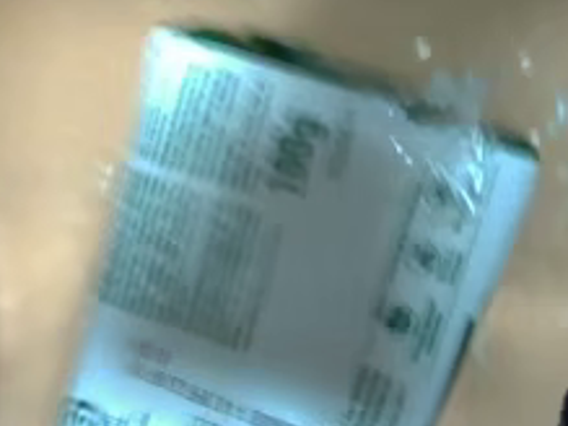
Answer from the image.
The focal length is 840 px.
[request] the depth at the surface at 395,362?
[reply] 4 inches.
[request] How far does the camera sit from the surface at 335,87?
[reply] 4 inches.
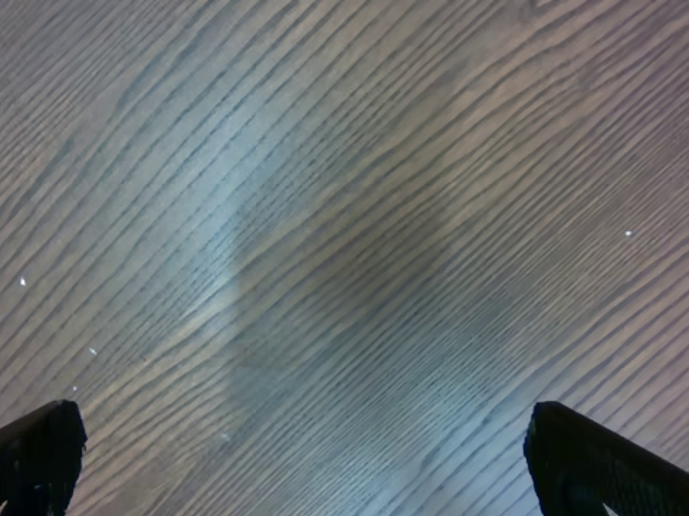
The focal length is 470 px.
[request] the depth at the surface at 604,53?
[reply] 11 inches.
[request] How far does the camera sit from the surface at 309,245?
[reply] 11 inches.
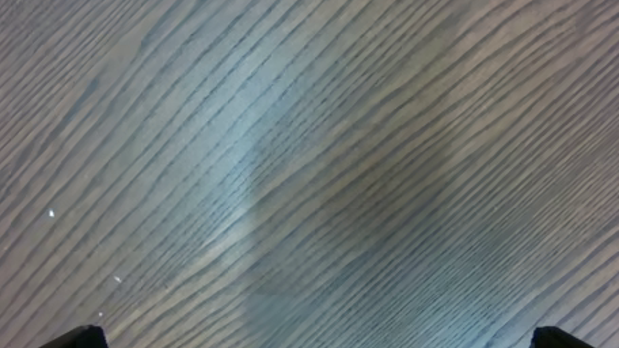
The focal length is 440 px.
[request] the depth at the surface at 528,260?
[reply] 11 inches.
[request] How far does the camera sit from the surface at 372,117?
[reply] 11 inches.
